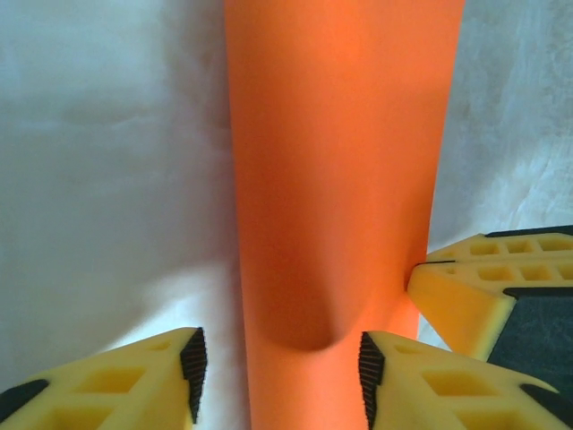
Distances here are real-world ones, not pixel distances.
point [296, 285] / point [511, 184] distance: 225 mm
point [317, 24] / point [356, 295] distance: 80 mm
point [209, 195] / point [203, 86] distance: 33 mm
